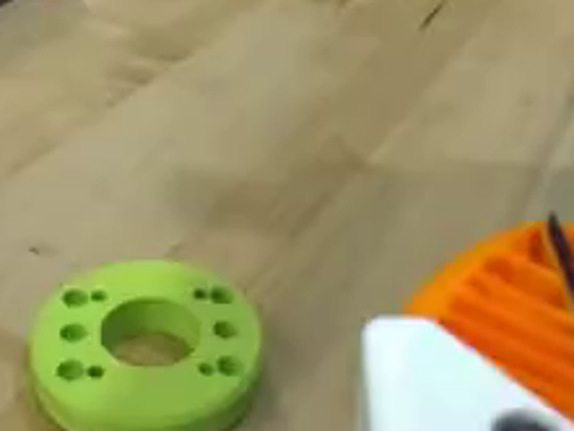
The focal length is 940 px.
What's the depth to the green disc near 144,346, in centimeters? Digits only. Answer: 37.9
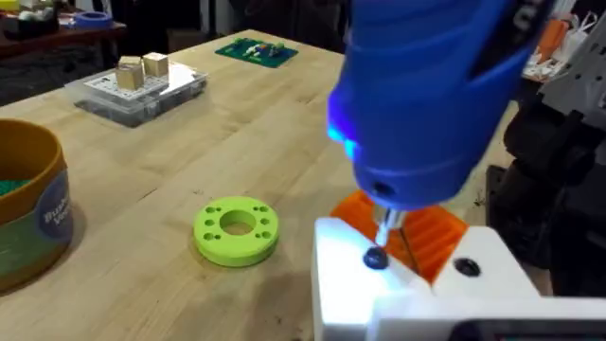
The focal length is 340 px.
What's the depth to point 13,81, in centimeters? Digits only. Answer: 219.1
